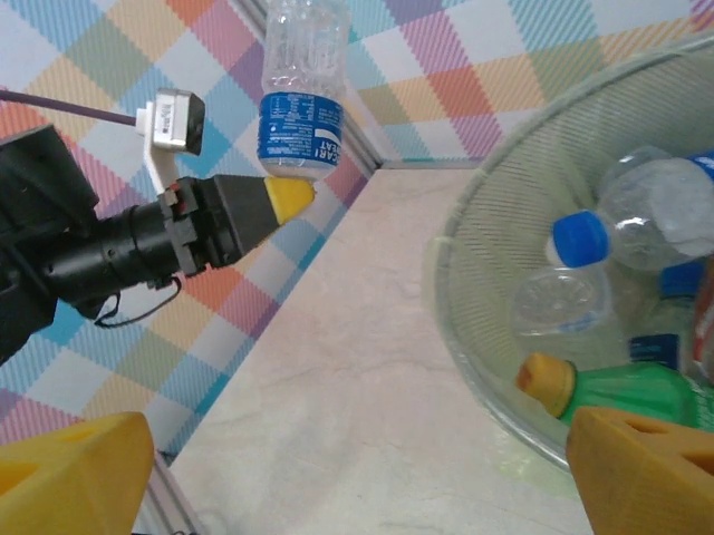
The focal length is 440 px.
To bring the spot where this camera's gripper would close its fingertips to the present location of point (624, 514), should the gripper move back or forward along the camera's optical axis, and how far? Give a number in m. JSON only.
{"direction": "back", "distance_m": 0.017}

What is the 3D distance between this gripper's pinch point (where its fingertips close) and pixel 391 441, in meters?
0.480

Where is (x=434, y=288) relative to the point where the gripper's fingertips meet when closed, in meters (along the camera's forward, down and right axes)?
(0.159, -0.024, 0.046)

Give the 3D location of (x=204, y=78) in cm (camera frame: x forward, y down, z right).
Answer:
(74.3, -32.5, -25.1)

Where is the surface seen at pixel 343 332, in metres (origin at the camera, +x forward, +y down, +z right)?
(0.703, 0.102, -0.014)

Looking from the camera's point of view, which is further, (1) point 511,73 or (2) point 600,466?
(1) point 511,73

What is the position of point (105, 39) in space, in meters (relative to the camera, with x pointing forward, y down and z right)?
(0.644, -0.341, -0.365)

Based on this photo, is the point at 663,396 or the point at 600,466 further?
the point at 663,396

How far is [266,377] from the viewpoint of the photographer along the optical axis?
0.748 meters

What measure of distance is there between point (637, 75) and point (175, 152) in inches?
12.15

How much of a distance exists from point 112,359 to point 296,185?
1.916ft

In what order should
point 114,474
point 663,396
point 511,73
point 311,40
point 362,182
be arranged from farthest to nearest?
point 362,182
point 511,73
point 311,40
point 663,396
point 114,474

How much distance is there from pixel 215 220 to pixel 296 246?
0.615m

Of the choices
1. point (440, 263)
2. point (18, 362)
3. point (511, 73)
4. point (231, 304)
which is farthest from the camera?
point (231, 304)

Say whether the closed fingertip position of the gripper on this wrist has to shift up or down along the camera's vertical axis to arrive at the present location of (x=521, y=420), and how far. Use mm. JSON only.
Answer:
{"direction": "down", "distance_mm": 28}

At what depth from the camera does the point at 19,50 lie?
0.586 m

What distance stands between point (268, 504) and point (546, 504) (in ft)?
1.184

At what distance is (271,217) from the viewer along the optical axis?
310mm

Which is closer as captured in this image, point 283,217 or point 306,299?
point 283,217

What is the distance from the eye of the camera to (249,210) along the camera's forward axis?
1.005 ft

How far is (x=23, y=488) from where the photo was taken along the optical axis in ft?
0.204

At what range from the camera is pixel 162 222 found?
1.021 feet

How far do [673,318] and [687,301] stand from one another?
14 millimetres

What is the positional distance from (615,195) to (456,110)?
0.530 meters

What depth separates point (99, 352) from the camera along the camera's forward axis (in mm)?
712

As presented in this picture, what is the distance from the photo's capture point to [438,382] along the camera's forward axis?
54.7cm

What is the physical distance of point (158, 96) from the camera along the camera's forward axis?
30.2 centimetres
